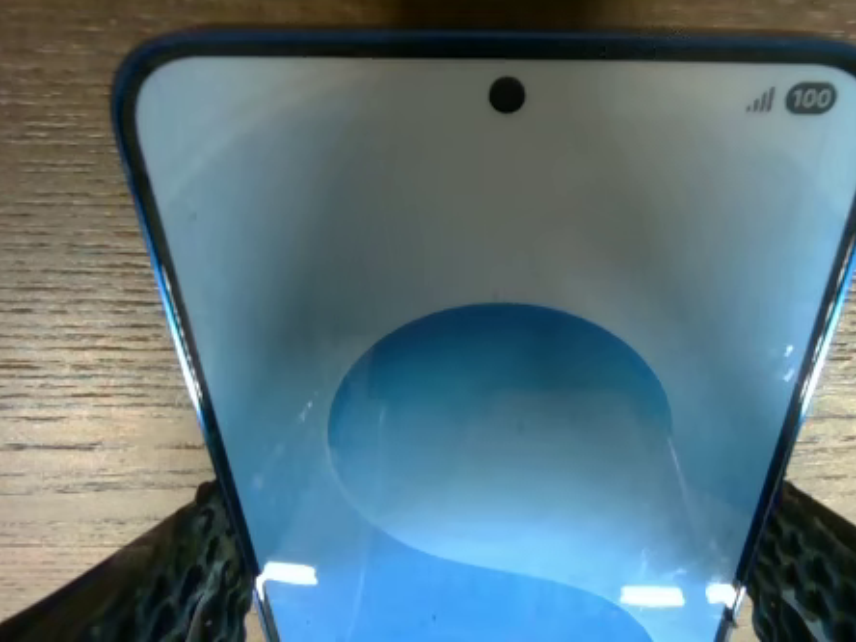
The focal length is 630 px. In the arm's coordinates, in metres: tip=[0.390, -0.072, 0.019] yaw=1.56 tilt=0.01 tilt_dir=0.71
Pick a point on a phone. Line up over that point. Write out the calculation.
Phone: pixel (502, 236)
Where the gripper would land: (500, 518)
Gap right in the image ≈ 0.000 m
Gap up in the image ≈ 0.049 m
Image right, in the arm's axes = (cos(yaw), sin(yaw)) = (cos(1.56), sin(1.56)) = (0.011, 1.000)
Image up, in the arm's axes = (-sin(yaw), cos(yaw)) = (-1.000, 0.011)
Move = gap right * image right + gap up * image up = 0.000 * (0.011, 1.000) + 0.049 * (-1.000, 0.011) = (-0.049, 0.001) m
New position = tip + move = (0.390, -0.072) + (-0.049, 0.001) = (0.341, -0.071) m
Length of the move = sqrt((-0.049)^2 + 0.001^2) = 0.049 m
Lined up to begin with (within 0.02 m)? 0.049 >= 0.02, so no
